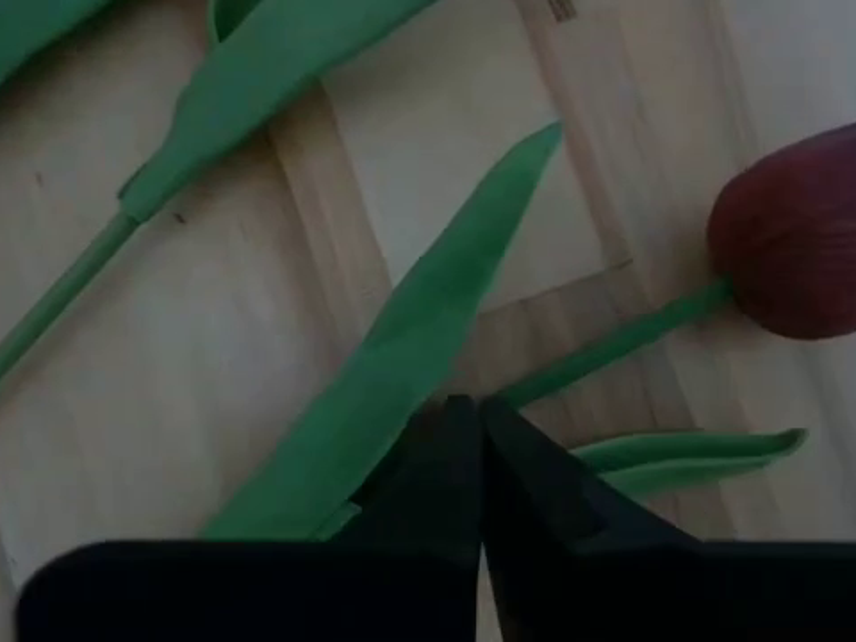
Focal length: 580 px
After rotating the image a quarter turn to the left, would the dark maroon tulip @ [847, 214] sit below or above the green leaf @ [386, 382]? Answer: above
In a horizontally flipped copy of this photo, which side would the green leaf @ [386, 382] be on compared with the dark maroon tulip @ [847, 214], right or left? Answer: right
